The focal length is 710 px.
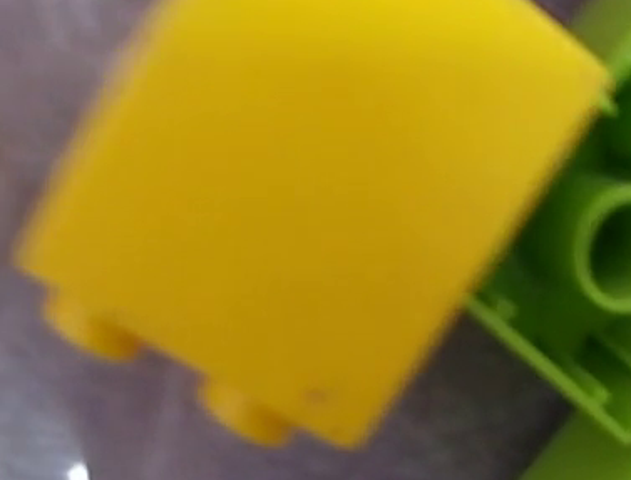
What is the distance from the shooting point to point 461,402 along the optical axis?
3.61 inches

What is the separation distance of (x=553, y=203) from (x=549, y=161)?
1.6 centimetres

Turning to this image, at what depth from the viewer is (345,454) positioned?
9.1cm

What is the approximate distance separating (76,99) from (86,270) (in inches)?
1.37

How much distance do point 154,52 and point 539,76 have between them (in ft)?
0.094

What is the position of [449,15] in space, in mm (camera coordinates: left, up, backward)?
(-10, 17, -50)

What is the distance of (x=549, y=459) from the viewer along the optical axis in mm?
87

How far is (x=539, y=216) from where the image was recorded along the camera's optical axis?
0.069m

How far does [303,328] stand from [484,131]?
0.80 inches

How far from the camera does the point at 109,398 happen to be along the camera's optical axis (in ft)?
0.283

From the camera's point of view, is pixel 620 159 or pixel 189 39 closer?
pixel 189 39

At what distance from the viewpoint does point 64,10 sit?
0.076 meters

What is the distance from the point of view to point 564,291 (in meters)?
0.069

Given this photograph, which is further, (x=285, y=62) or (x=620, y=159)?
(x=620, y=159)

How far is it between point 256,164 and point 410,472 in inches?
2.33

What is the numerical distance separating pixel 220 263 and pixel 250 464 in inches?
1.87

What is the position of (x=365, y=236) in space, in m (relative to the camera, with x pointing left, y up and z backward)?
(-0.004, 0.000, -0.053)

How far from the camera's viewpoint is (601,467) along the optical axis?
77mm

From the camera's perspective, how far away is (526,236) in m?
0.070

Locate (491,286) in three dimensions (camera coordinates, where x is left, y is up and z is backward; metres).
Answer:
(-0.017, -0.004, -0.067)
